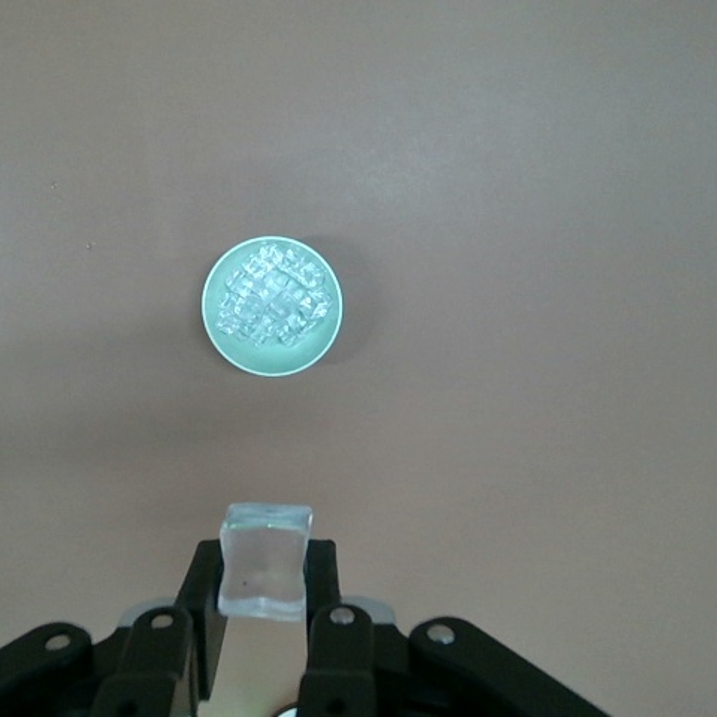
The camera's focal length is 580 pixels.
If a lidar swept both from the same distance, which of the pale green bowl at (272, 359) or the ice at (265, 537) would it hit with more beams?
Options: the ice | the pale green bowl
the pale green bowl
Would placing the pale green bowl at (272, 359) require less free space than placing the ice?
Options: no | yes
no
